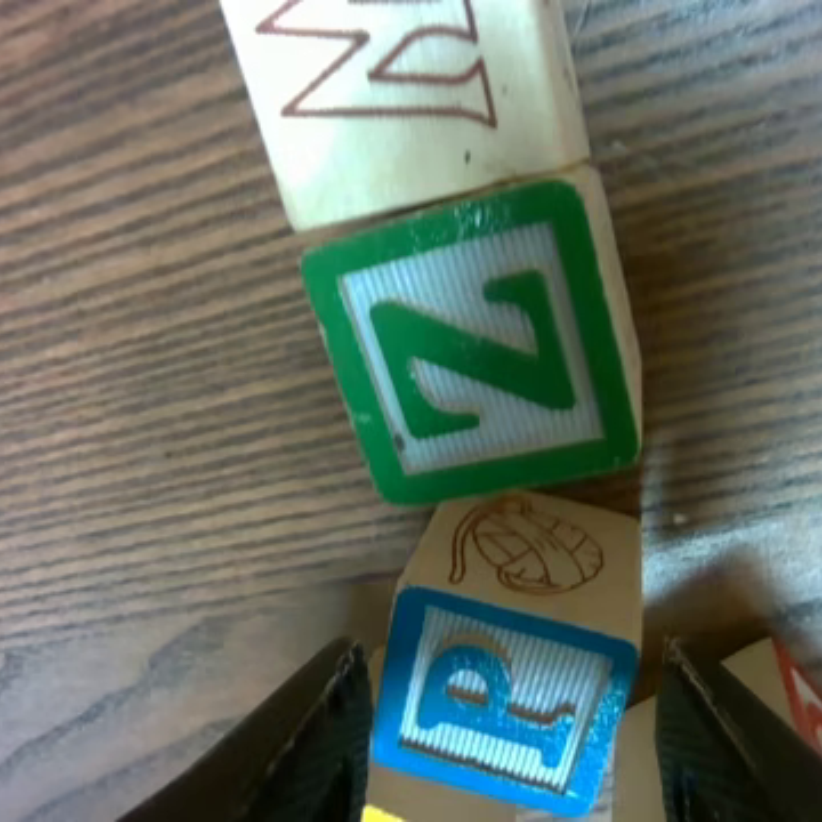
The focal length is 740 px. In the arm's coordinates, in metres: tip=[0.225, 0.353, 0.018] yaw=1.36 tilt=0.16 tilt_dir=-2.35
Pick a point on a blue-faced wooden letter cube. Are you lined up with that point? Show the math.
Blue-faced wooden letter cube: pixel (505, 706)
Spot straight below the gripper: (507, 679)
Gap right in the image: about 0.000 m
Gap up in the image: about -0.001 m
Image right, in the arm's axes = (cos(yaw), sin(yaw)) = (cos(1.36), sin(1.36)) = (0.209, 0.978)
Image up, in the arm's axes = (-sin(yaw), cos(yaw)) = (-0.978, 0.209)
Move = gap right * image right + gap up * image up = 0.000 * (0.209, 0.978) + (-0.001) * (-0.978, 0.209) = (0.001, 0.000) m
Goal = tip + move = (0.225, 0.353) + (0.001, 0.000) = (0.226, 0.353) m
Distance to move = sqrt(0.001^2 + 0.000^2) = 0.001 m
Lined up (within 0.02 m)? 0.001 < 0.02, so yes
